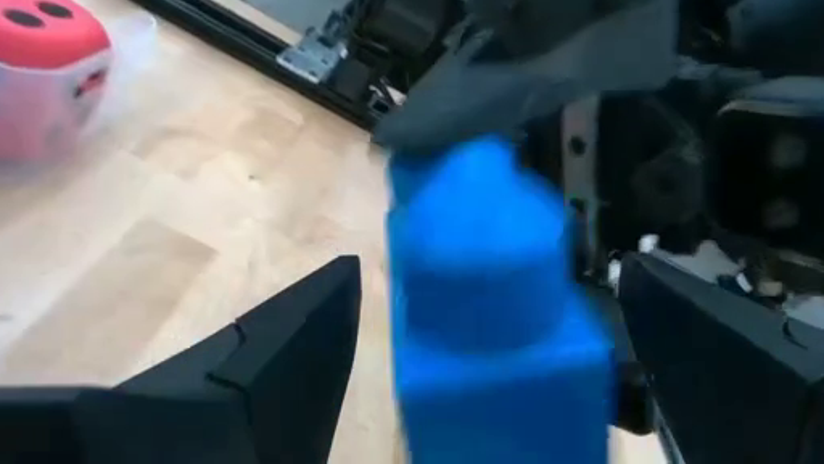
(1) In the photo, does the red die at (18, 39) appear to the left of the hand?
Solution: Yes.
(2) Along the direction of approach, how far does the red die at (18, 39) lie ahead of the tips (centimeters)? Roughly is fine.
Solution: 17
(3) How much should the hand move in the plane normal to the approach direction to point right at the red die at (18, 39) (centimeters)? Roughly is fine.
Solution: left by 22, up by 3
